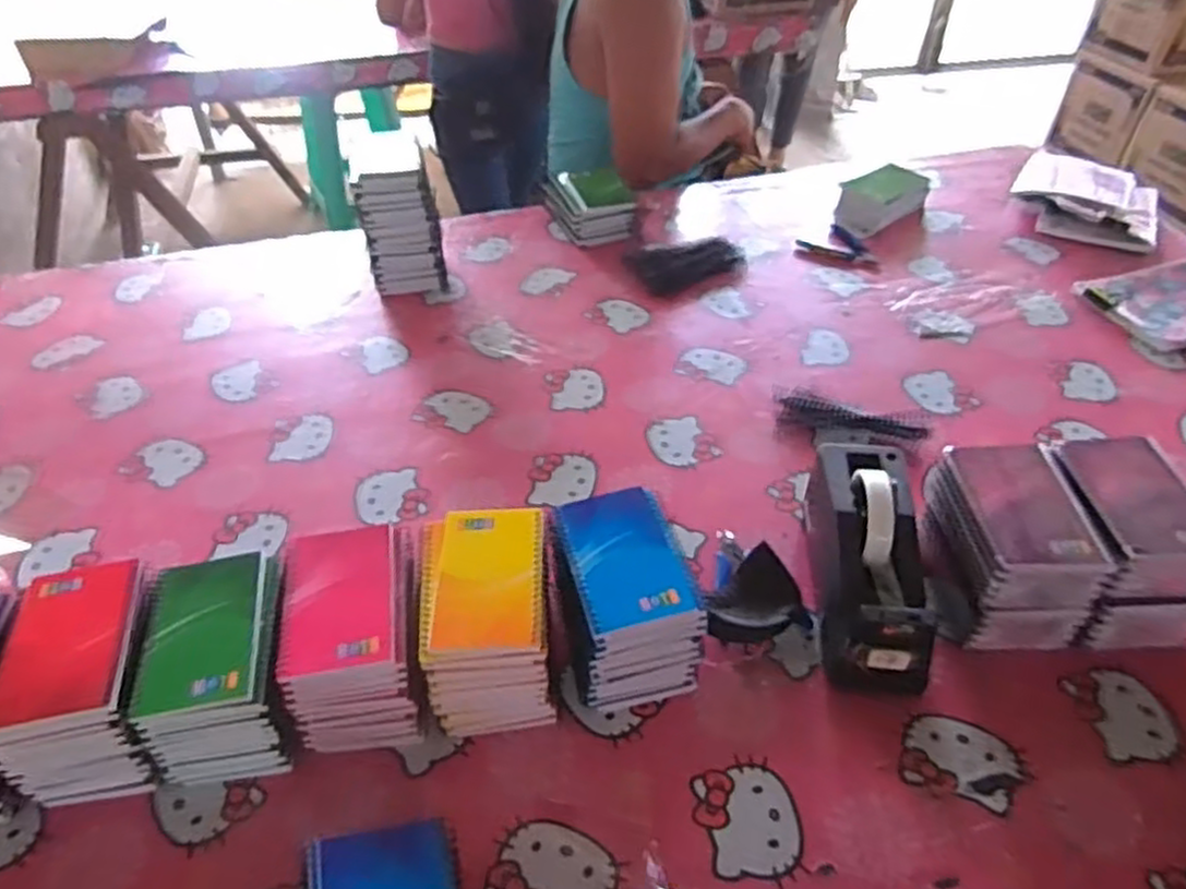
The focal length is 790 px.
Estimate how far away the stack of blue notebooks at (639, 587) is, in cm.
66.0
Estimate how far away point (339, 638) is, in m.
0.589
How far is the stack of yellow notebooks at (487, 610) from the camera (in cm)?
64.0
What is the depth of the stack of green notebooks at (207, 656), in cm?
61.4
